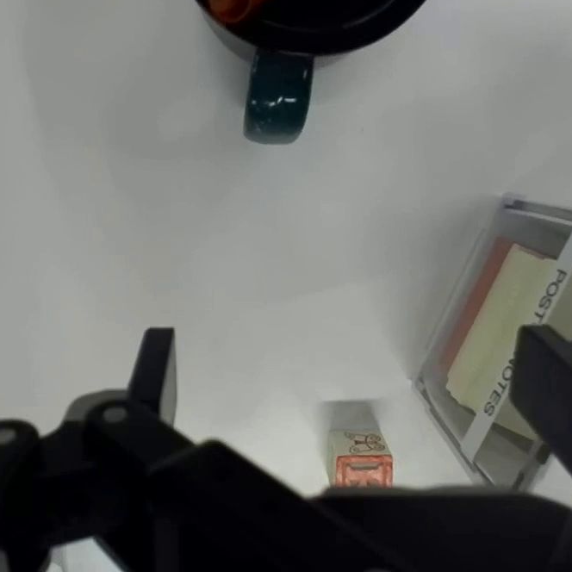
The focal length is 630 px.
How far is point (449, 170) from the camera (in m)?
0.330
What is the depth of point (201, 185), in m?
0.334
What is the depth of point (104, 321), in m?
0.350
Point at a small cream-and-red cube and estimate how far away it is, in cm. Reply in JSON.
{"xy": [360, 464], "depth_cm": 33.0}
